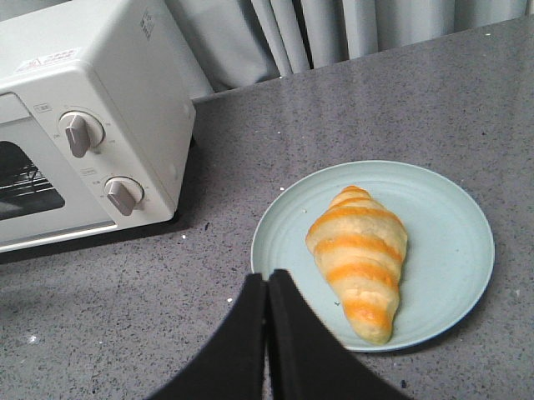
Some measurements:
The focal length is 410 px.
Suppose two grippers wait at opposite side edges of the image. Which one, right or left, has the longer reach to the bread at 356,242? Left.
If you stood where the camera is, facing the same way, which way, left or right, would you turn your head to look straight at the bread at 356,242? Right.
